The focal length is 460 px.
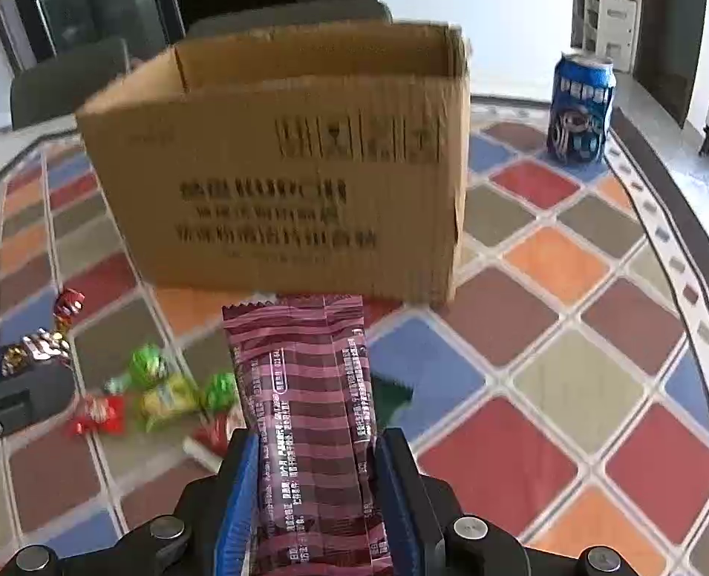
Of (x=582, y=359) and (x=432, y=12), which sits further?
(x=432, y=12)

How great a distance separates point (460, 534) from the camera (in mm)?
70

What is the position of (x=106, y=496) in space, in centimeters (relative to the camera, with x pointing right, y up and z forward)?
(-14.0, -11.7, 21.3)

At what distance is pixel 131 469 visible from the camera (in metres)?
0.23

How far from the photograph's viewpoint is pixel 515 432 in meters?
0.23

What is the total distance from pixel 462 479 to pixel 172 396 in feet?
0.55

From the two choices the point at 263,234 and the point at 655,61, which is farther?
the point at 655,61

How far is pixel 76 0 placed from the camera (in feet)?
4.29

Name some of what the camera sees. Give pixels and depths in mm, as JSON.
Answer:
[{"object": "patterned counter", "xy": [570, 371], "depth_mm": 252}]

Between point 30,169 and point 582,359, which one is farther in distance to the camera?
point 30,169

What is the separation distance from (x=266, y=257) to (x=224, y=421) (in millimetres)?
108

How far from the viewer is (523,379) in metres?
0.25

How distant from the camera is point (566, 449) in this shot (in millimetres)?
217

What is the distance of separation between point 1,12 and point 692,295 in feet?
7.40

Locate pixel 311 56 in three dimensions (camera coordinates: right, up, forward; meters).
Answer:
(-0.030, 0.178, 0.319)

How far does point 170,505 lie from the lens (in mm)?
209

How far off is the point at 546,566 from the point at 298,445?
6.8 cm

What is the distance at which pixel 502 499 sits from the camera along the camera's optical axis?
0.20 m
